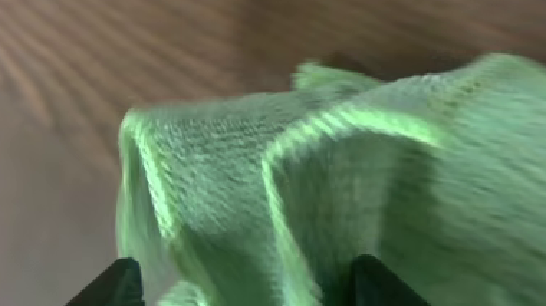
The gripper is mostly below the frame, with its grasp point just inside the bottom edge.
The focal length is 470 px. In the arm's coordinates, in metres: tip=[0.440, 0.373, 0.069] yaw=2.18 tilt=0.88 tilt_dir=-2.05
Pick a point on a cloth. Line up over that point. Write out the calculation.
Cloth: at (525, 183)
Where the gripper would land: (346, 290)
Gap right in the image ≈ 0.055 m
Gap up in the image ≈ 0.026 m
Image right, in the arm's axes = (cos(yaw), sin(yaw)) = (cos(2.18), sin(2.18)) = (-0.572, 0.820)
Image up, in the arm's axes = (-sin(yaw), cos(yaw)) = (-0.820, -0.572)
Move = gap right × image right + gap up × image up = 0.055 × (-0.572, 0.820) + 0.026 × (-0.820, -0.572) = (-0.053, 0.030) m
New position = tip + move = (0.440, 0.373) + (-0.053, 0.030) = (0.387, 0.403) m
Distance to move = √((-0.053)² + 0.030²) = 0.061 m
Lined up already (within 0.02 m)? 0.061 ≥ 0.02, so no
